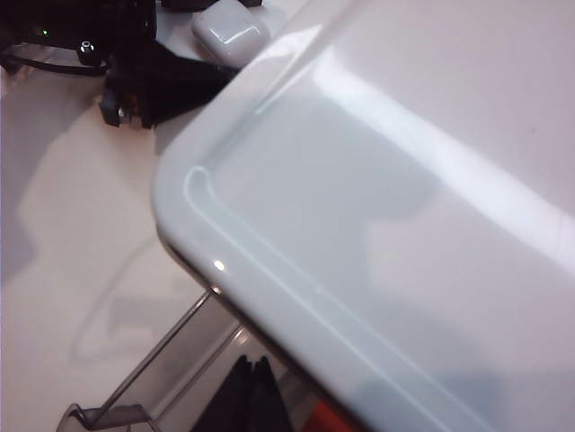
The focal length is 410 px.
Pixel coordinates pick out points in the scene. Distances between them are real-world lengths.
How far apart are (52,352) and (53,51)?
0.220 m

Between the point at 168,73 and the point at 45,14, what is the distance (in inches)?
3.17

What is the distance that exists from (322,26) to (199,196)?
0.186 ft

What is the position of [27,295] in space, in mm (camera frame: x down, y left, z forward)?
(54, 178, 276)

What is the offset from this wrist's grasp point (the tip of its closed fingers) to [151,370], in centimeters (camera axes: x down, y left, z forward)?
(5.4, 7.4, 14.4)

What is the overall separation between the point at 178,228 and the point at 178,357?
0.572 feet

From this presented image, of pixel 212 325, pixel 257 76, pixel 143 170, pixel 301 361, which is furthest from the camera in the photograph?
pixel 143 170

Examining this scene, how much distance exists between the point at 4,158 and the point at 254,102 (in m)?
0.311

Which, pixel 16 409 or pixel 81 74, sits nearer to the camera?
pixel 16 409

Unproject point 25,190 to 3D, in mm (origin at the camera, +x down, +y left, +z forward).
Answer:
(-18, 201, 308)

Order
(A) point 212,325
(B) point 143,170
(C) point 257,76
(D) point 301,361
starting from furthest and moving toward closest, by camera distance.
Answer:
(B) point 143,170 → (A) point 212,325 → (C) point 257,76 → (D) point 301,361

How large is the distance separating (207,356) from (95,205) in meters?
0.138

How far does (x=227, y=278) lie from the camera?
0.086 metres

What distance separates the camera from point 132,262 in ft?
0.890

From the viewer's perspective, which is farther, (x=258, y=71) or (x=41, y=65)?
(x=41, y=65)

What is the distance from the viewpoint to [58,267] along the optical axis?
279mm

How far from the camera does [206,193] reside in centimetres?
9.7

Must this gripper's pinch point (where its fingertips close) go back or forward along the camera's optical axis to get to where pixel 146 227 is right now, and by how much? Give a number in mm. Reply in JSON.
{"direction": "forward", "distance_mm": 183}

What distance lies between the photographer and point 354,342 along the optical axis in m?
0.079

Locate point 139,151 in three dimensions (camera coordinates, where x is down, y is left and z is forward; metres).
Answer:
(-0.047, 0.113, 0.303)

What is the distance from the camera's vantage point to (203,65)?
0.914 feet

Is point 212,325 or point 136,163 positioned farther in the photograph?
point 136,163

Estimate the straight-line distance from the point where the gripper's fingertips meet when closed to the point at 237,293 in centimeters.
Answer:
2.4

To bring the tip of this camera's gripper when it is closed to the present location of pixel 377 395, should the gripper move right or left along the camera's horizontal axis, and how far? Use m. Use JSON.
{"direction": "right", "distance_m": 0.024}

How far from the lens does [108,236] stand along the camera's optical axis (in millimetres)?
282

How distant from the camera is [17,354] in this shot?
0.262 metres

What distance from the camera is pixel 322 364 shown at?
0.253ft
